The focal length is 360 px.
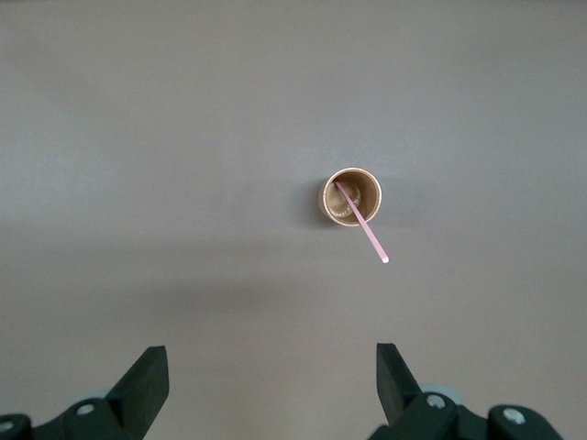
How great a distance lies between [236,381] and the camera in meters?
0.641

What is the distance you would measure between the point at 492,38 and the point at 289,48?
34.6 cm

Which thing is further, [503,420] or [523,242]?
[523,242]

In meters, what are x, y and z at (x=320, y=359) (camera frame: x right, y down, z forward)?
(0.044, 0.249, 0.638)

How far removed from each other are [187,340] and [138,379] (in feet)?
1.822

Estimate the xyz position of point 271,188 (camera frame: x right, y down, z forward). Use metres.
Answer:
(-0.041, -0.057, 0.615)

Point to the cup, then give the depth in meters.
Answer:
[354, 195], 0.600 meters

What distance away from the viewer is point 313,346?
0.636m

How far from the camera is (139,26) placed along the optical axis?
59.5 centimetres

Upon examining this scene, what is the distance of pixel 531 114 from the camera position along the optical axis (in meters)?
0.606

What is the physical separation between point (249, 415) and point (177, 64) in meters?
0.635

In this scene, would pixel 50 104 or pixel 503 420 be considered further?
pixel 50 104

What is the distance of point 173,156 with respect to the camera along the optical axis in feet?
2.004

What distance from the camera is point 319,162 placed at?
61.2cm

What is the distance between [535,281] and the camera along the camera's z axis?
2.058ft

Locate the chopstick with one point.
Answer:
(368, 232)

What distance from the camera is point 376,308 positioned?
0.630 meters

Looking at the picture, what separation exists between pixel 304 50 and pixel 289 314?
0.457 metres
